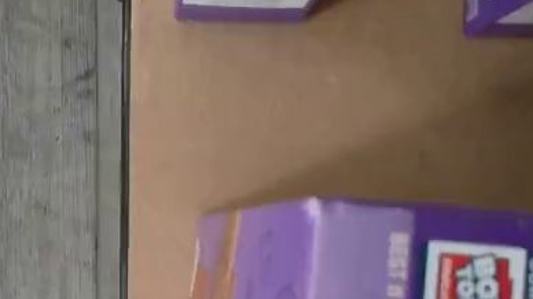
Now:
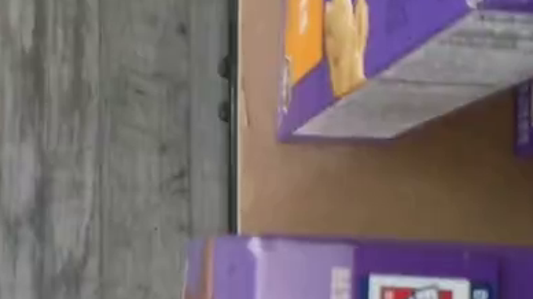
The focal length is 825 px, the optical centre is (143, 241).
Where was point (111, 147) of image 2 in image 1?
[5, 42]
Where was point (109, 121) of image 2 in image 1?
[1, 12]
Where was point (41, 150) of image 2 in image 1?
out of view
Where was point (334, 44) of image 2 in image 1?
out of view
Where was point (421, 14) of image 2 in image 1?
out of view
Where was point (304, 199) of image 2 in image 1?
[206, 88]
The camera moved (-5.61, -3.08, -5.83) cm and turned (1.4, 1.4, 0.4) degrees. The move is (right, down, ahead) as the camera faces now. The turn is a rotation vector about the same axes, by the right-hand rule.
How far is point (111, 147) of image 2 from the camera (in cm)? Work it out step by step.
Match in image 1: (5, 42)
Lens distortion: small
With the camera's turn undone = (5, 42) rotated by (-1.4, -1.4, -0.4) degrees = (-16, 63)
Parallax in x = -16 - 111 = -127 px
Pixels from centre = -16 - 143 = -159 px
Depth = (focal length * move right - pixels from centre * move ahead) / parallax = (825 * (-5.61) - (-159) * (-5.83)) / (-127) = (-4628.25 - 926.97) / (-127) = -5555.22 / (-127) = 43.7 cm
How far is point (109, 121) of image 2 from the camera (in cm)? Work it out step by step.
Match in image 1: (1, 12)
Lens distortion: small
With the camera's turn undone = (1, 12) rotated by (-1.4, -1.4, -0.4) degrees = (-20, 34)
Parallax in x = -20 - 109 = -129 px
Pixels from centre = -20 - 143 = -163 px
Depth = (focal length * move right - pixels from centre * move ahead) / parallax = (825 * (-5.61) - (-163) * (-5.83)) / (-129) = (-4628.25 - 950.29) / (-129) = -5578.54 / (-129) = 43.2 cm
